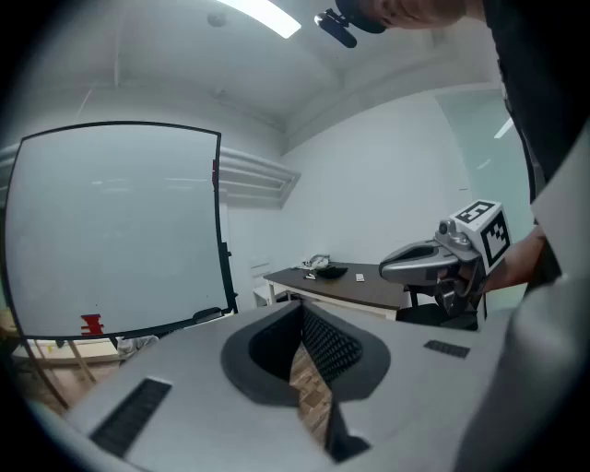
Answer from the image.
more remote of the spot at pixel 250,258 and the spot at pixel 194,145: the spot at pixel 250,258
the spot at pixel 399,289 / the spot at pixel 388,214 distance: 2.6 feet
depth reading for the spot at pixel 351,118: 4.6 feet
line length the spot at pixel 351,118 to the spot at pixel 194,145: 5.9 feet
